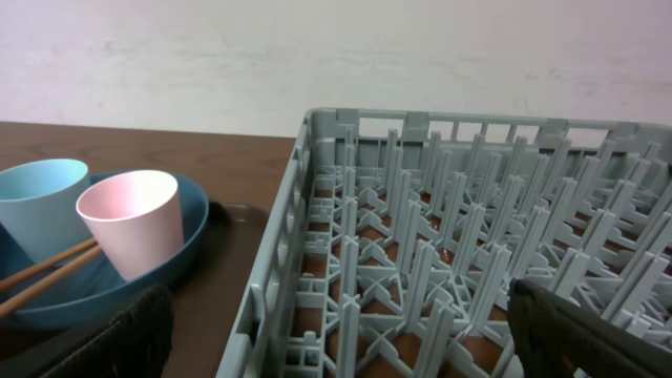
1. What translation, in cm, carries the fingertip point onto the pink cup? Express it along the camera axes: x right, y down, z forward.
-14.6, 0.2, 17.4
